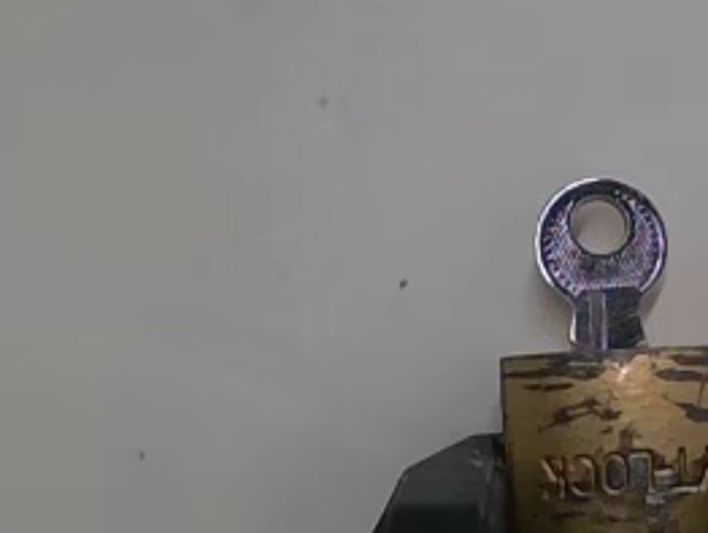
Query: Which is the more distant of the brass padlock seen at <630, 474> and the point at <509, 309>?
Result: The point at <509, 309>.
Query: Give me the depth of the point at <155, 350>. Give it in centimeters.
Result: About 11.5 cm.
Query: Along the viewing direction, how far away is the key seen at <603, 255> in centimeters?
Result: About 10.7 cm.
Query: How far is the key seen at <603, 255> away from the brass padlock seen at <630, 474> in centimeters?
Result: About 2.6 cm.
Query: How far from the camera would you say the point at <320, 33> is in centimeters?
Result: About 12.0 cm.
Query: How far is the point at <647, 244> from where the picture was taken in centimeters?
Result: About 10.6 cm.
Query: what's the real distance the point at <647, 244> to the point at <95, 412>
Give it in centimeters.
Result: About 5.9 cm.
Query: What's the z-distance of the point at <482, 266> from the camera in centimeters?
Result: About 11.2 cm.
